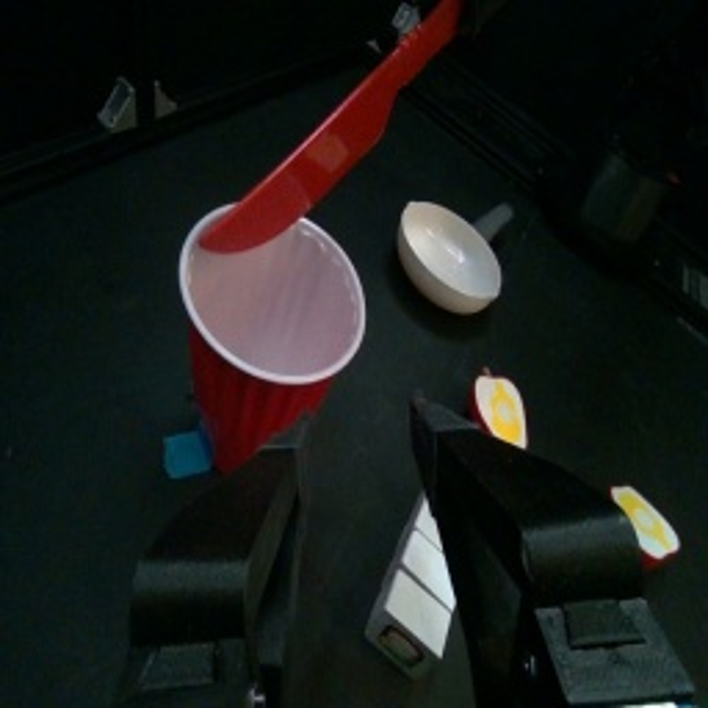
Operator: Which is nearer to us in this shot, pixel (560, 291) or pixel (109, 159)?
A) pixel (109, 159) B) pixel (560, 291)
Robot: A
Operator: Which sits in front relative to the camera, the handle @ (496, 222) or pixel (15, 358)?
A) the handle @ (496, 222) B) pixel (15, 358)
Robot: B
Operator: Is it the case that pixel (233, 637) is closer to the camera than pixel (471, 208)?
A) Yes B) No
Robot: A
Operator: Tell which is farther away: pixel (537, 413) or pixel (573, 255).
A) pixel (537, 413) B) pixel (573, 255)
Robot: B
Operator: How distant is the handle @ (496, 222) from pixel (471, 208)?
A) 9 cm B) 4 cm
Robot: A
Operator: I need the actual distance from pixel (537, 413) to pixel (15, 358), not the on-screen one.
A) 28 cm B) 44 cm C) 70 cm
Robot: B
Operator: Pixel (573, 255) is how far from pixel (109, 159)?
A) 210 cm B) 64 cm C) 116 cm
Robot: B
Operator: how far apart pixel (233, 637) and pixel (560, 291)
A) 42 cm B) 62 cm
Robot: B
